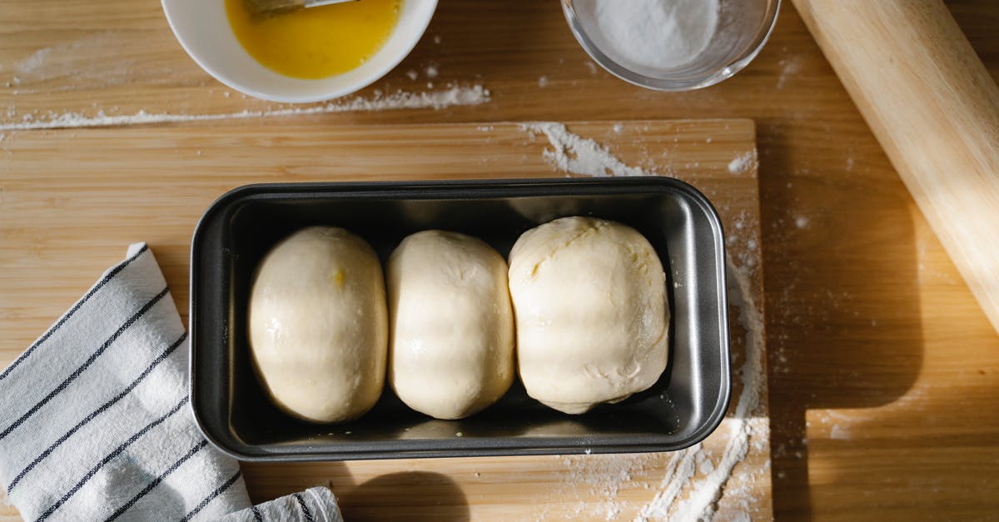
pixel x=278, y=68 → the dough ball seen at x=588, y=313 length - 21.4 cm
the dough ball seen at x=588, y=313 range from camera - 42.2 cm
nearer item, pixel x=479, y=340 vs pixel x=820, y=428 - pixel x=479, y=340
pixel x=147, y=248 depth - 48.0 cm
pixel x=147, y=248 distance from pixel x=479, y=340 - 19.1 cm
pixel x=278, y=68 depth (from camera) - 48.6 cm
